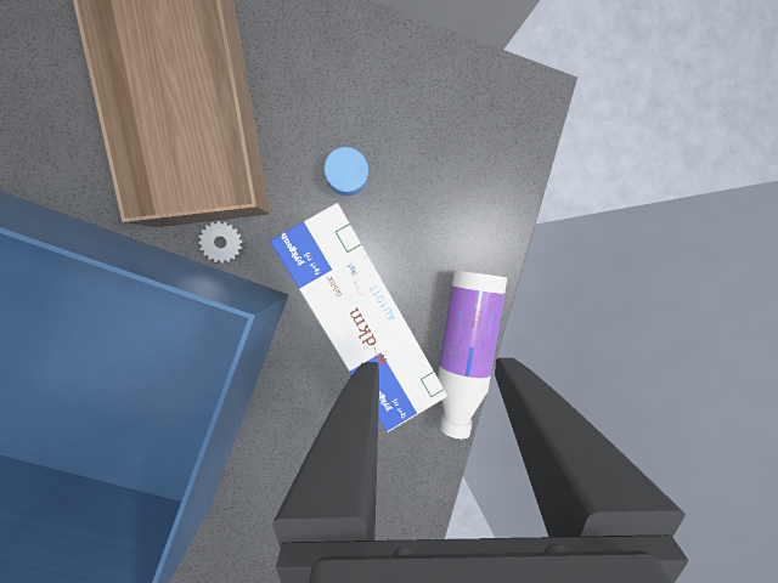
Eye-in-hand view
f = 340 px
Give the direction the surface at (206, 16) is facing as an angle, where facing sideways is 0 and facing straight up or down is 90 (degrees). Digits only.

90

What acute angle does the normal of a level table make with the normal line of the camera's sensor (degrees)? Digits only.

9

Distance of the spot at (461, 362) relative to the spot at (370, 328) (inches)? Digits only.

4

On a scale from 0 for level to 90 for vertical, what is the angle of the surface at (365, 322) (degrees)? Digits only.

0

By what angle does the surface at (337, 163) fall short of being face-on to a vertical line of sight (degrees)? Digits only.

0

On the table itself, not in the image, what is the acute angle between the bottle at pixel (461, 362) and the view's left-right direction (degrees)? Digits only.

82

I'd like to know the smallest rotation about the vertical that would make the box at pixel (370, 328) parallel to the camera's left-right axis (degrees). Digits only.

60

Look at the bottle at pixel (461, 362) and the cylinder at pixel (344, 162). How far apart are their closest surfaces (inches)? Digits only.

5

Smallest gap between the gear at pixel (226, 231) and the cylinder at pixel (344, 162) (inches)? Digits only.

4

